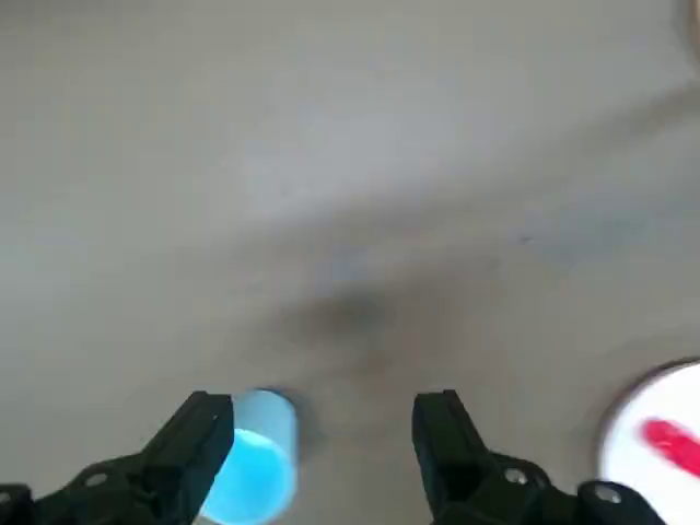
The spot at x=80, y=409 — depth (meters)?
That's 0.371 m.
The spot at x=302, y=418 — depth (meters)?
That's 0.374 m.
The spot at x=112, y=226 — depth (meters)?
That's 0.344 m.
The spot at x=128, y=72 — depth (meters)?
That's 0.323 m.
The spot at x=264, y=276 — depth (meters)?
That's 0.353 m.
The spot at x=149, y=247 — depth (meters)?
That's 0.347 m.
